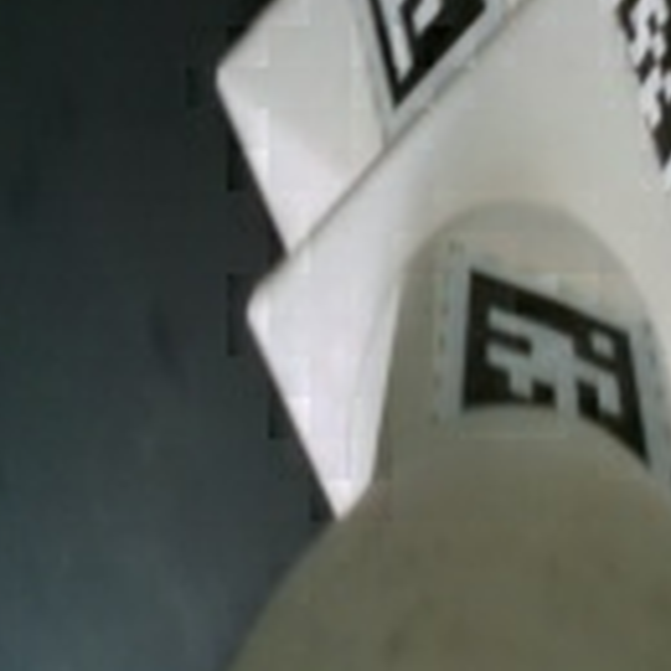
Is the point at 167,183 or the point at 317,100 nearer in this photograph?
the point at 317,100

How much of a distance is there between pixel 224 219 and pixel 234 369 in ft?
0.065

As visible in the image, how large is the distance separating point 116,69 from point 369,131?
0.193 feet

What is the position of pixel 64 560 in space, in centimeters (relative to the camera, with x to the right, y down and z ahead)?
(-6.4, 3.0, 20.4)

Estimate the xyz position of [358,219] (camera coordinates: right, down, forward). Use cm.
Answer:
(0.3, -1.0, 12.3)

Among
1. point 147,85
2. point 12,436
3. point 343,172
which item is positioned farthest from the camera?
point 12,436

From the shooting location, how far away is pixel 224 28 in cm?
17.5

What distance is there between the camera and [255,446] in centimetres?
19.4

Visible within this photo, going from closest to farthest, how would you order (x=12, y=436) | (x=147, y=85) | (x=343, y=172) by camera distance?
1. (x=343, y=172)
2. (x=147, y=85)
3. (x=12, y=436)

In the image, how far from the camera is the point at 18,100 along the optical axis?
0.183 m

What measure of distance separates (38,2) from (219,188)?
4.1cm

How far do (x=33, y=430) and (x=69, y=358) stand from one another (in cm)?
1.4

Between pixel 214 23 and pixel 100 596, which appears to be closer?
pixel 214 23

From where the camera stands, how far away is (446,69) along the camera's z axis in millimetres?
146

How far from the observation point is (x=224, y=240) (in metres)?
0.184

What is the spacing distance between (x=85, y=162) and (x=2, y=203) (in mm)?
19

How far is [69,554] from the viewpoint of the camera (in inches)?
8.04

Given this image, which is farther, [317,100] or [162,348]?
[162,348]

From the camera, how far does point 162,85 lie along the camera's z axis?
179 millimetres

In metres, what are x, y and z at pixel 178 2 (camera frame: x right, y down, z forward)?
(-0.032, -0.039, 0.175)

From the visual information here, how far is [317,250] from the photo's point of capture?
124 mm

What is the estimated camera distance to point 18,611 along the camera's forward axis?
0.209 m
